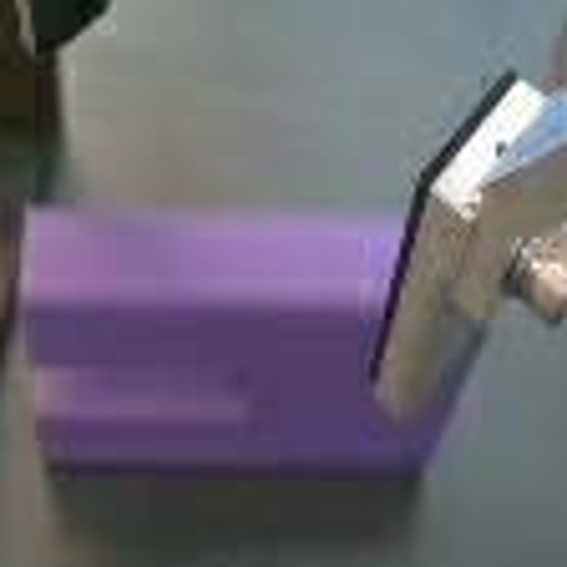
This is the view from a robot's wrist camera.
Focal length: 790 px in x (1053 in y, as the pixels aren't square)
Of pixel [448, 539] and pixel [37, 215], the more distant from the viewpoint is pixel [448, 539].
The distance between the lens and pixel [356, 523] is twenty centimetres.
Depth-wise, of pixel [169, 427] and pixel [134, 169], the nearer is pixel [169, 427].
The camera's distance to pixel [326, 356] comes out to eighteen centimetres.
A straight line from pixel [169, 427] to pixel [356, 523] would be five centimetres long.
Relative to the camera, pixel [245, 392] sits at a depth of nineteen centimetres.
